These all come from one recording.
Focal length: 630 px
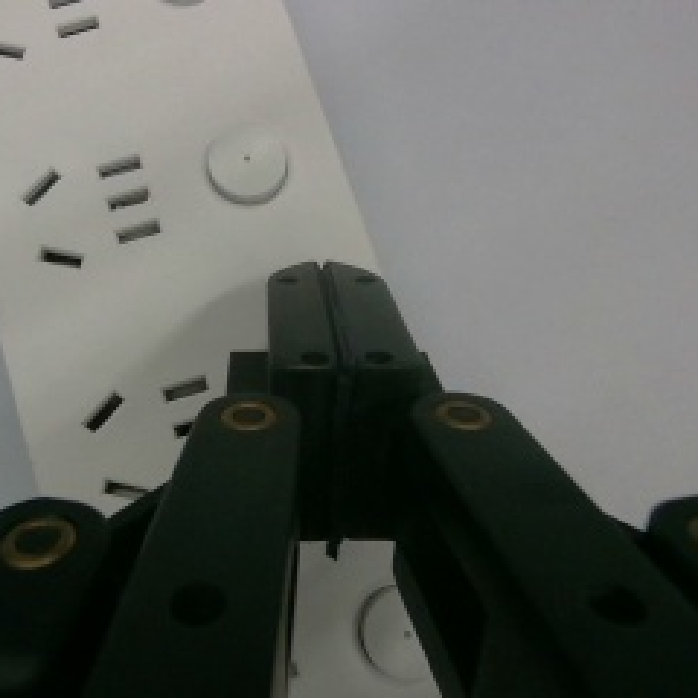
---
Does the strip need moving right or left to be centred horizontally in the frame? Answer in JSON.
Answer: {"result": "right"}
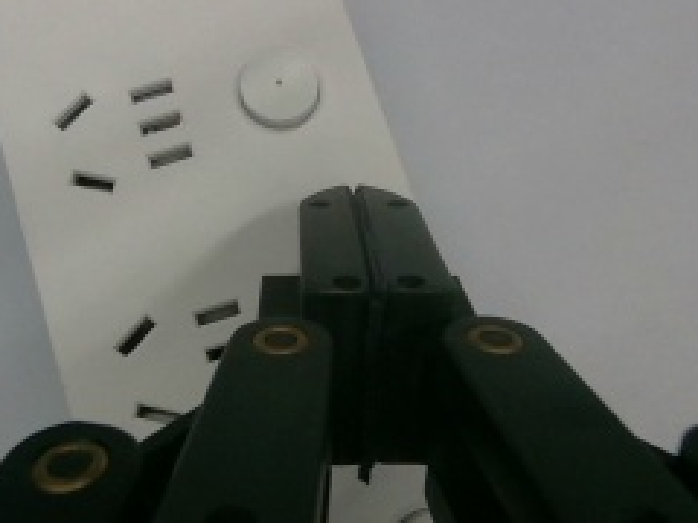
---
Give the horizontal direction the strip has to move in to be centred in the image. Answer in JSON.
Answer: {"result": "right"}
